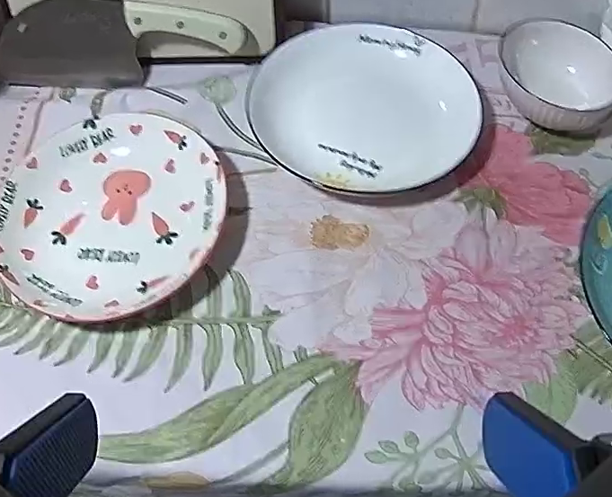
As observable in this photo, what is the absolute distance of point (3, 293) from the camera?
509 millimetres

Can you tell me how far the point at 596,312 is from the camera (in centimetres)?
45.9

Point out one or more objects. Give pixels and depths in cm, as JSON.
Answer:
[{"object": "pink rabbit plate", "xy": [110, 217], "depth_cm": 54.2}, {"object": "large white plate", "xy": [367, 119], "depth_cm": 59.1}, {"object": "cleaver", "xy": [97, 38], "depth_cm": 59.2}, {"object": "desk", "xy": [367, 267], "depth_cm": 51.7}]

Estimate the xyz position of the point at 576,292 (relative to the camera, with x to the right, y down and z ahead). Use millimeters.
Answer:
(214, 35, 499)

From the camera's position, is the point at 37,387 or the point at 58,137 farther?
the point at 58,137

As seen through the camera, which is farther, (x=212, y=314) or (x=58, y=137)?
(x=58, y=137)

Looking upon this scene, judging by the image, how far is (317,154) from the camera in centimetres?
56.8

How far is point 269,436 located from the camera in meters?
0.45

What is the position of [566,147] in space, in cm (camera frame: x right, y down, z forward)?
(23.8, -9.1, 57.6)

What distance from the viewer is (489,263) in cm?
51.5

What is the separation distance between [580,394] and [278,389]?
22.2cm

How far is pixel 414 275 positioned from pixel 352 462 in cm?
15.3

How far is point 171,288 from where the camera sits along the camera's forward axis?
48.4cm

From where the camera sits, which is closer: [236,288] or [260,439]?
[260,439]

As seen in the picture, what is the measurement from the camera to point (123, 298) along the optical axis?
19.72 inches

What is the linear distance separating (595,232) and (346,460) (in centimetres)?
26.3

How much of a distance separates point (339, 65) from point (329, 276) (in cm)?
21.9

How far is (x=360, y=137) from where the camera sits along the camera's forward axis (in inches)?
22.77
